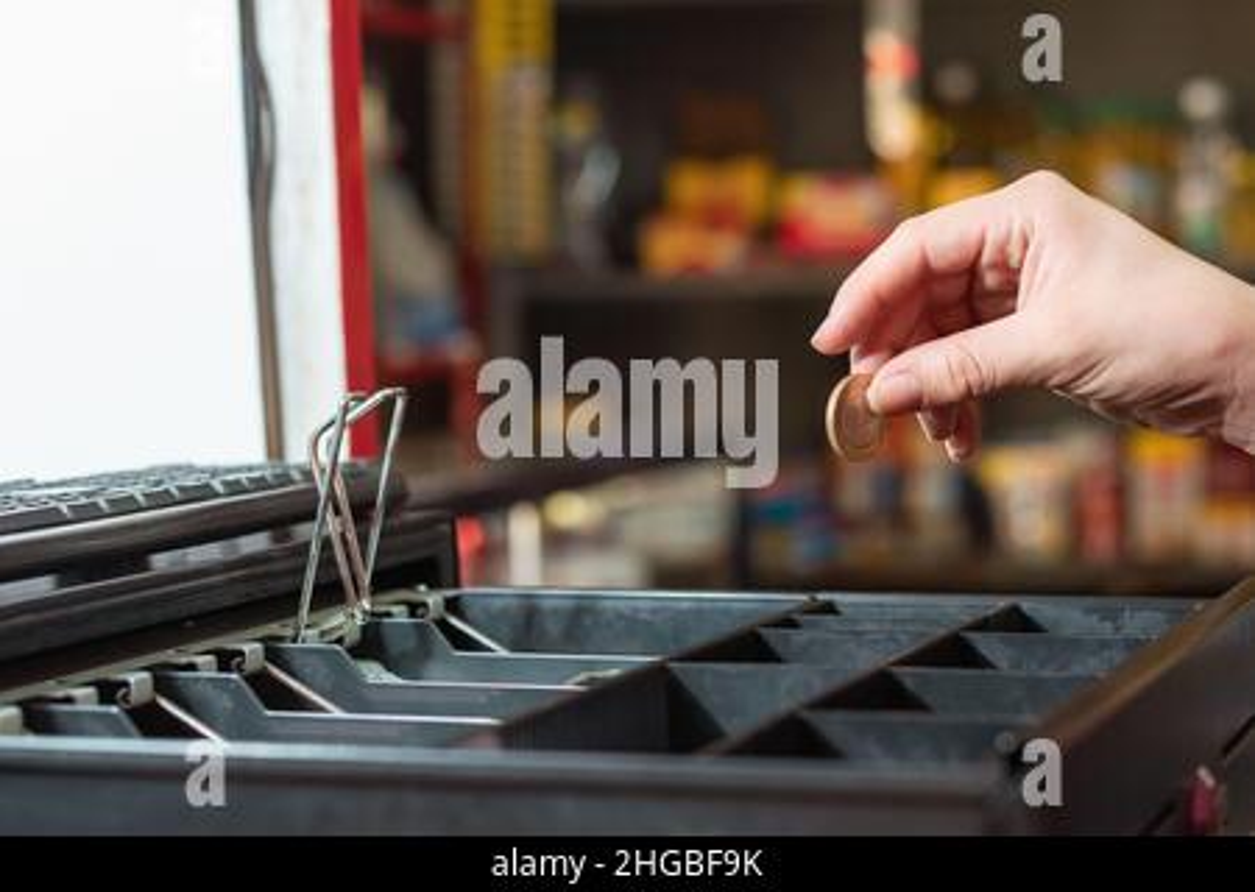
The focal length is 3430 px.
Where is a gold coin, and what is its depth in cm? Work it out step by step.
Location: (854, 419)
Opposite edges: (849, 377), (857, 461)
Size in pixels = sqrt((857 - 849)^2 + (461 - 377)^2) = 84 px
Actual size ≈ 2.4 cm
Depth = focal length * actual size / size in pixels = 3430 * 2.4 / 84 = 98.0 cm
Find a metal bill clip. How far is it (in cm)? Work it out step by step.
Location: (341, 505)
Opposite edges: (299, 642), (363, 394)
Size in pixels = sqrt((363 - 299)^2 + (642 - 394)^2) = 256 px
Actual size ≈ 7.4 cm
Depth = focal length * actual size / size in pixels = 3430 * 7.4 / 256 = 99.1 cm
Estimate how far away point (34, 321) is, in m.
1.172
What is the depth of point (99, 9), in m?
1.196
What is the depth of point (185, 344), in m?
1.211
